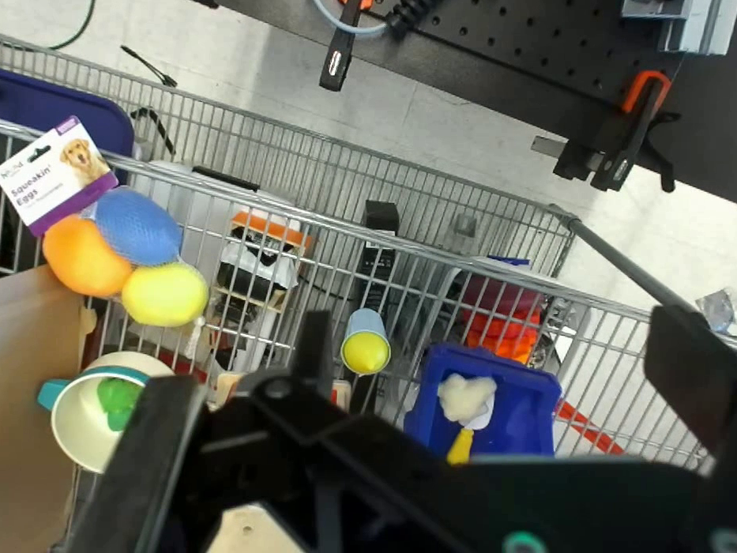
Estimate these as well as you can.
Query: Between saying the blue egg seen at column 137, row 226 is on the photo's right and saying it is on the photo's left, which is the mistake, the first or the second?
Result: The first
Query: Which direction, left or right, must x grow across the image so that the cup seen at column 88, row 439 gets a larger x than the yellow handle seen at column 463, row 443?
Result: Left
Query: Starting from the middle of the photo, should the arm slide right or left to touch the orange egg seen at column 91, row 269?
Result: Left
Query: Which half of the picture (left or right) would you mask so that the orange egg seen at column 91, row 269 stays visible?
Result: Right
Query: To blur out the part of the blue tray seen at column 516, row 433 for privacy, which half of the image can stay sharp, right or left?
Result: Left
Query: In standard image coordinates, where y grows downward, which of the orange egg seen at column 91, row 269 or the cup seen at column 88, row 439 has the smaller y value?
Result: The orange egg
